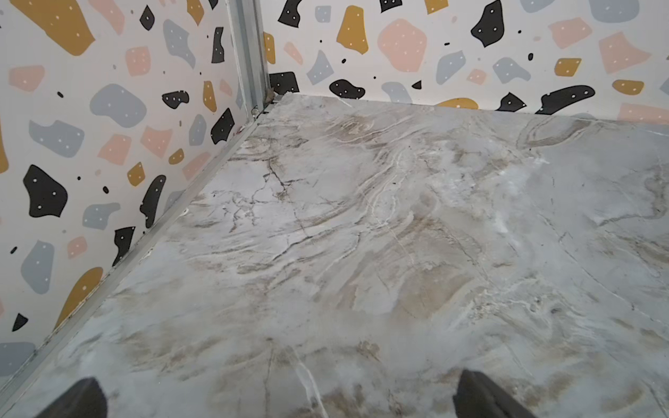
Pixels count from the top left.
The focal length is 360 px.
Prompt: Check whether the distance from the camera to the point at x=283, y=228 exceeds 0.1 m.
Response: yes

